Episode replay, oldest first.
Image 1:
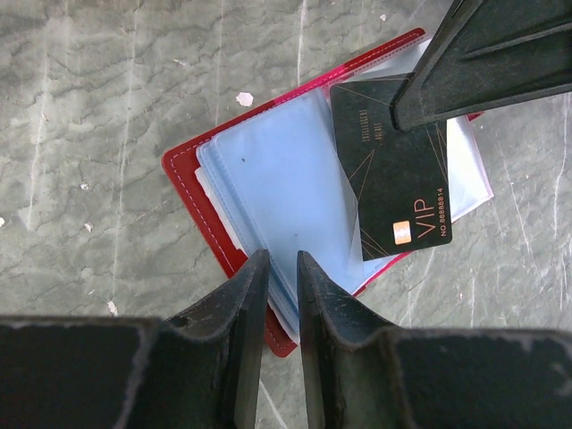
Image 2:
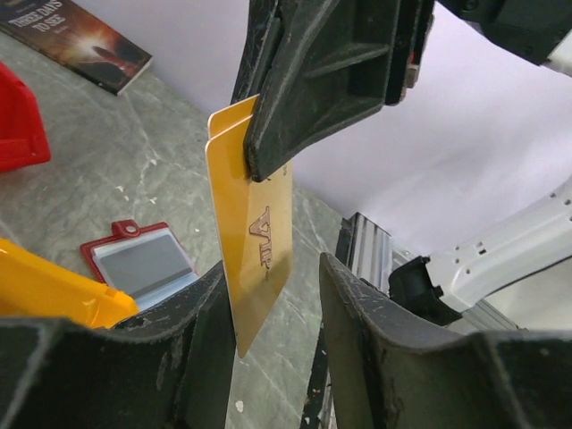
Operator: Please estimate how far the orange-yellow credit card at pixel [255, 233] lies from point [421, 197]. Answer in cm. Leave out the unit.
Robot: 63.8
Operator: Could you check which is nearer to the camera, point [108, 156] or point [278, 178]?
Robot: point [278, 178]
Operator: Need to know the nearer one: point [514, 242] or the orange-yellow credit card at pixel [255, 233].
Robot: orange-yellow credit card at pixel [255, 233]
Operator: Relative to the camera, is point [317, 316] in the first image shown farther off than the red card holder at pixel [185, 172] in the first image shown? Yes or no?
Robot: No
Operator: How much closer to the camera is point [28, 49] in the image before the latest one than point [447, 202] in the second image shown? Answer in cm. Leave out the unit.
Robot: 56.0
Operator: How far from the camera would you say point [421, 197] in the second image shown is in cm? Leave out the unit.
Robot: 69.2
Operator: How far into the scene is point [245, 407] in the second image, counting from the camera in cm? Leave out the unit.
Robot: 35.3
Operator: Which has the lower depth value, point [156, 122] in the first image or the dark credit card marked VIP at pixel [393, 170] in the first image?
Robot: point [156, 122] in the first image
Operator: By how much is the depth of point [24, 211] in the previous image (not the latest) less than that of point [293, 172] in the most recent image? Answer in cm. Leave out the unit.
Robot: 60.0
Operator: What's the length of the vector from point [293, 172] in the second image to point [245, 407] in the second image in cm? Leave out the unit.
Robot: 47.0
